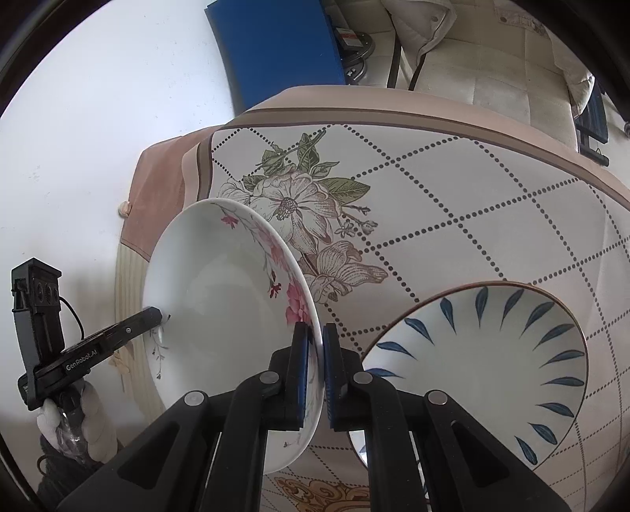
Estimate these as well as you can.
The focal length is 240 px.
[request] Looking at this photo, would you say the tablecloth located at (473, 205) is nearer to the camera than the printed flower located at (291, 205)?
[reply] Yes
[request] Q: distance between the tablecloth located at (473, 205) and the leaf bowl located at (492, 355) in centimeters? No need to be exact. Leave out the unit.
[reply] 10
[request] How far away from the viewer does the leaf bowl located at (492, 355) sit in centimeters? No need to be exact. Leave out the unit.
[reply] 13
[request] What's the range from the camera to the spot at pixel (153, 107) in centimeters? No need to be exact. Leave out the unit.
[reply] 40
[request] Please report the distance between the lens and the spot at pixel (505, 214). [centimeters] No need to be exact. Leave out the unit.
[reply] 12
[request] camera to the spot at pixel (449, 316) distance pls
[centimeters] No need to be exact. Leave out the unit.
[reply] 13
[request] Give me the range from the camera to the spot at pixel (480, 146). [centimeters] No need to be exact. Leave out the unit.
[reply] 13
